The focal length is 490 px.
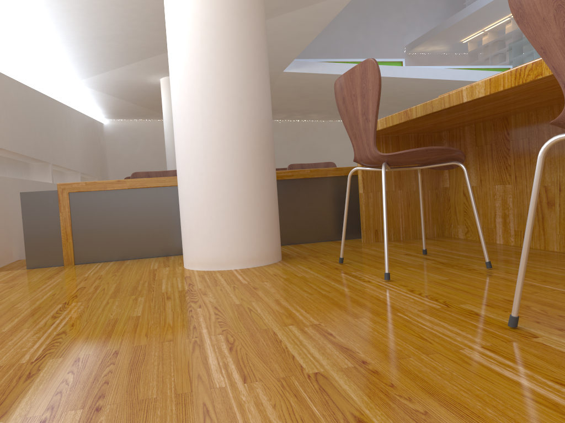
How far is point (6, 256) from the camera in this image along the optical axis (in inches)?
172

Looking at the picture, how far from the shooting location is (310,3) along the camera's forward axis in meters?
6.35

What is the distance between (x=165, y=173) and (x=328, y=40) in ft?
38.8

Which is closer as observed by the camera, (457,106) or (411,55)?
(457,106)

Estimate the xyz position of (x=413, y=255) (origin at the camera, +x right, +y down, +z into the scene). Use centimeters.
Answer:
(54, 18, 201)

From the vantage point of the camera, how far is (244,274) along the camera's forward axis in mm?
1823

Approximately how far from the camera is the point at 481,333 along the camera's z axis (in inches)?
37.2

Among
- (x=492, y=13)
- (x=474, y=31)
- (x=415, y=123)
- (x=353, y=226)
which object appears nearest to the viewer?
(x=415, y=123)

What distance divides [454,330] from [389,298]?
0.32 metres

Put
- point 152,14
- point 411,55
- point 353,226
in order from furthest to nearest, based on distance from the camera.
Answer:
point 411,55 → point 152,14 → point 353,226

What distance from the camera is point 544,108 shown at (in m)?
1.88

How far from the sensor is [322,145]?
1410 centimetres

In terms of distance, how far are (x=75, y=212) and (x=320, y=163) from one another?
1.87 m

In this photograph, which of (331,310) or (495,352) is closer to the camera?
(495,352)

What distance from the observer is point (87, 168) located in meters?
9.35

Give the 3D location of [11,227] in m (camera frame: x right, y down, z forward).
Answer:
(-2.53, 0.15, 4.56)

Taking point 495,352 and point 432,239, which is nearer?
point 495,352

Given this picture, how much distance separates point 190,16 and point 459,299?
1449 mm

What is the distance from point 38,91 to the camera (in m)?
5.98

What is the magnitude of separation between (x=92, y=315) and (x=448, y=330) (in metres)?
0.90

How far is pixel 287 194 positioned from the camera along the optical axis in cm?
268

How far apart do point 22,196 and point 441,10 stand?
49.8 feet

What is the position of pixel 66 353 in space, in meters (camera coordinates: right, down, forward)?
(-0.44, 0.29, 0.99)
